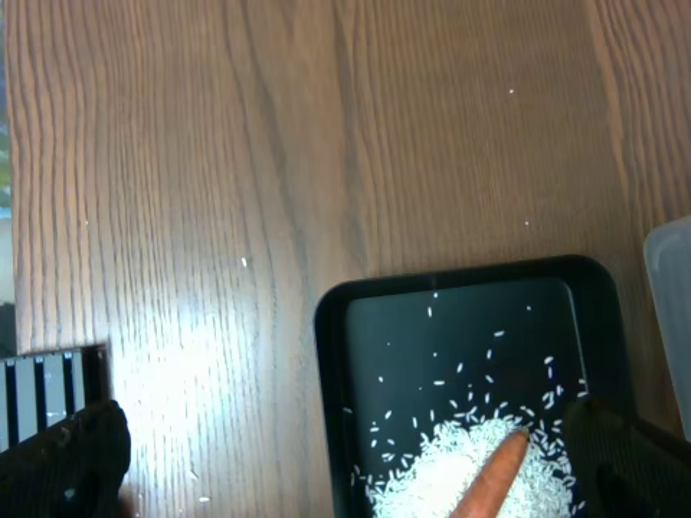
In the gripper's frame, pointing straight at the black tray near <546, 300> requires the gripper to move down.
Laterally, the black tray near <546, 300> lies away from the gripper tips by 14 centimeters right.
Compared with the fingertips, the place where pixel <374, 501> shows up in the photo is lower.
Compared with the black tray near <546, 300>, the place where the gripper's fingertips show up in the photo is lower.
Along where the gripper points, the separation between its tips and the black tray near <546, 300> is 21 centimeters.
